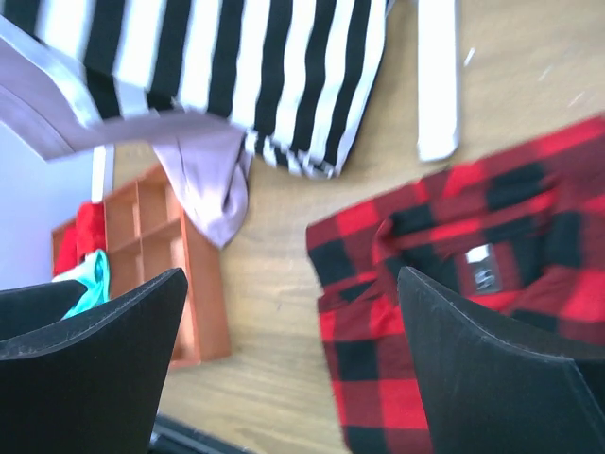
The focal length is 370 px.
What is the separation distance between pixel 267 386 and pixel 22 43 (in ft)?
1.20

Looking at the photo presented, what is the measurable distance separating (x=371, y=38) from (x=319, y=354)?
12.11 inches

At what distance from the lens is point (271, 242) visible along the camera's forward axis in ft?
1.42

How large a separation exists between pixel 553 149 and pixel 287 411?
0.34 metres

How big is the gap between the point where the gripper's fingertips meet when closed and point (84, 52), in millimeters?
181

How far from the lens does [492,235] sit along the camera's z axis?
0.28 meters

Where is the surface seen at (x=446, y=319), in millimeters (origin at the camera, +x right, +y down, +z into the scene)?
(38, 24, 98)

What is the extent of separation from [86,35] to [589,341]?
1.186 feet

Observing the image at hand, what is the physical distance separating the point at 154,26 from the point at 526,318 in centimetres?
31.1

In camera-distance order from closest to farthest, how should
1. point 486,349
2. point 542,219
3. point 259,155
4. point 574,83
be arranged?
point 486,349 < point 542,219 < point 574,83 < point 259,155

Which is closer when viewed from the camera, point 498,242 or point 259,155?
point 498,242

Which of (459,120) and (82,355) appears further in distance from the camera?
(459,120)

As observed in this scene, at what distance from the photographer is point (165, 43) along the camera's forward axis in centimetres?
23.6

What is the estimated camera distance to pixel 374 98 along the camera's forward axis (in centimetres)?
38.1

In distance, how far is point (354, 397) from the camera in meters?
0.33

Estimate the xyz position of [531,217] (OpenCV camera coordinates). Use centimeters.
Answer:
(16.6, -0.9, 27.0)

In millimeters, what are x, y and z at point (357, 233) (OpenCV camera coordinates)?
(49, 4, 349)

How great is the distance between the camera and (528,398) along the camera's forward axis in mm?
62

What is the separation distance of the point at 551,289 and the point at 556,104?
15.0 cm

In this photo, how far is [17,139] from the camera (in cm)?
60.2

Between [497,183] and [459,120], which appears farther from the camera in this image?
[459,120]

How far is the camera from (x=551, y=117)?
292mm

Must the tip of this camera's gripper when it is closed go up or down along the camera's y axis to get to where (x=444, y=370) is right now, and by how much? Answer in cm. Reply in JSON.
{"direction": "down", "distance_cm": 1.9}

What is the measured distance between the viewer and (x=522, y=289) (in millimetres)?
267

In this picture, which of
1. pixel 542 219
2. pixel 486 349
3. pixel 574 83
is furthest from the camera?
pixel 574 83

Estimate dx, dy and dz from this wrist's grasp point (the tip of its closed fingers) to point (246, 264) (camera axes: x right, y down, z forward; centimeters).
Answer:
(-6.5, 2.3, 30.0)

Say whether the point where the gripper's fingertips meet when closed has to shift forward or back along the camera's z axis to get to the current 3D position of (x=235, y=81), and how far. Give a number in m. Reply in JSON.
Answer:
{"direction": "forward", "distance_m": 0.118}
